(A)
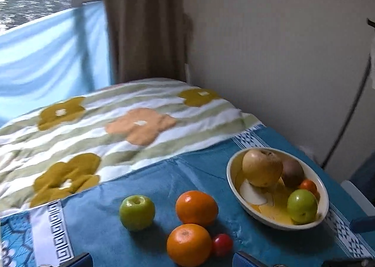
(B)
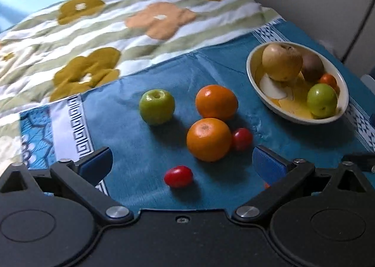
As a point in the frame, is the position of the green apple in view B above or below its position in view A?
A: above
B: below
A: above
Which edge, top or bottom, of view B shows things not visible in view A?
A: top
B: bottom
B: bottom
